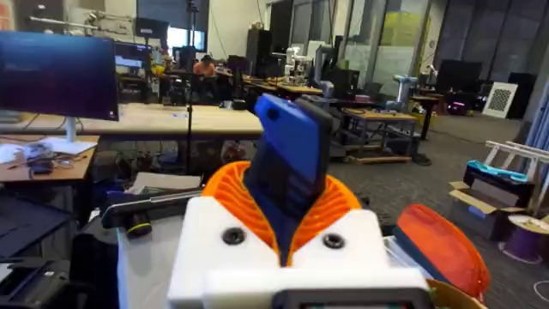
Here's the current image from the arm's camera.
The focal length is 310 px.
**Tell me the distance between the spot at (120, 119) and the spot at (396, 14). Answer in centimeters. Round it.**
497 centimeters

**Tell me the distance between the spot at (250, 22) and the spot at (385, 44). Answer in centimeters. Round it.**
249 centimeters

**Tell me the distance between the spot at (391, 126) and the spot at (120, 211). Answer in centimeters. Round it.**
522 centimeters

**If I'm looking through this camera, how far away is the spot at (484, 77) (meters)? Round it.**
6.64 meters

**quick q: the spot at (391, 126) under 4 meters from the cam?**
no

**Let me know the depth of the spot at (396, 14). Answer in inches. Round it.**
214 inches

